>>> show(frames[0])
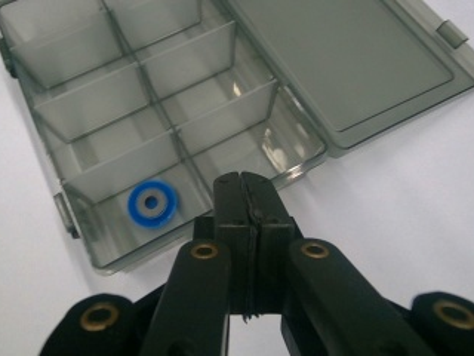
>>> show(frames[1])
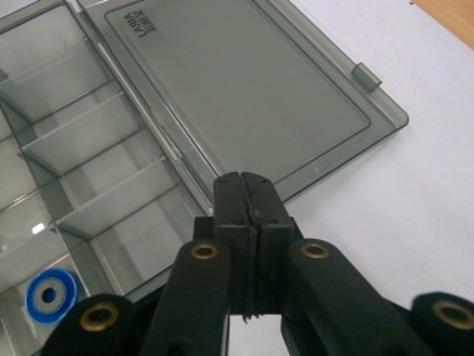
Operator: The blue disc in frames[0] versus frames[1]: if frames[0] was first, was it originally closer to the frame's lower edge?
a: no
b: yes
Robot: a
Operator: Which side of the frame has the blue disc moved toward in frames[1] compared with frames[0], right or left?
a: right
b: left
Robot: b
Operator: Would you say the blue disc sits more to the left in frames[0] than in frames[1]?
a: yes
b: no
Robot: b
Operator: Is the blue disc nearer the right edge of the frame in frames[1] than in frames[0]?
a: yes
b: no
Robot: b
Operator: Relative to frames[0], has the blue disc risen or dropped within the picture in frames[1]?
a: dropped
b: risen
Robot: a
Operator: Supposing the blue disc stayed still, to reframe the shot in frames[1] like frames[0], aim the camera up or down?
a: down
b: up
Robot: a
